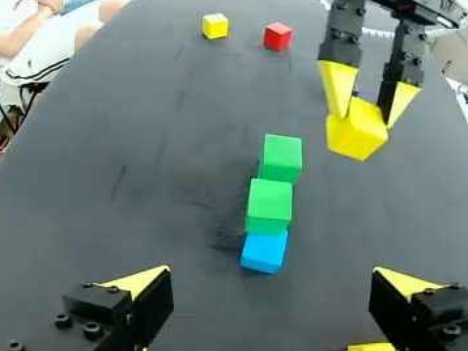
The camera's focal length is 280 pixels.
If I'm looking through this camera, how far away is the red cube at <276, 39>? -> I'd estimate 38.5 cm.
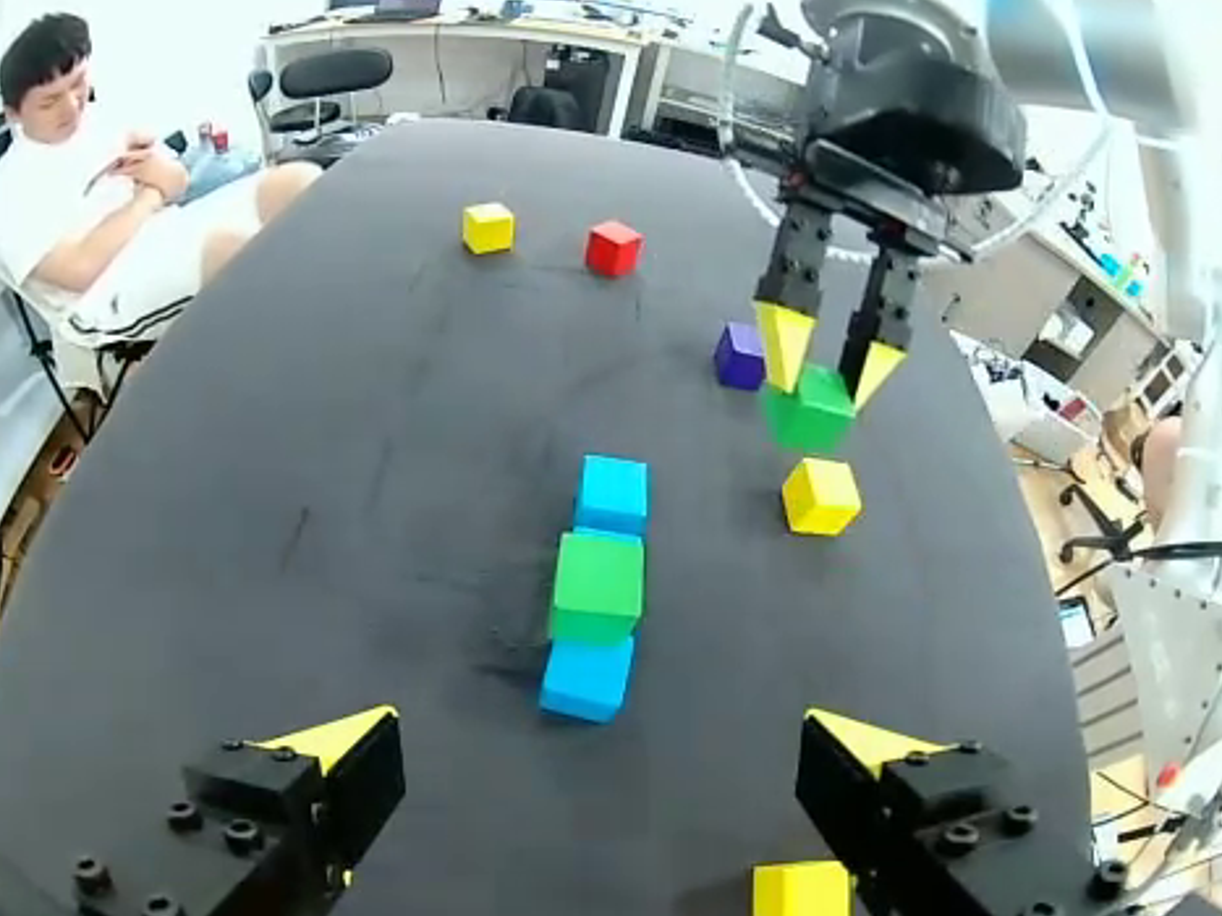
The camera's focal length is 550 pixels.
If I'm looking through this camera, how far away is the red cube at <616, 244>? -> I'd estimate 37.5 cm.
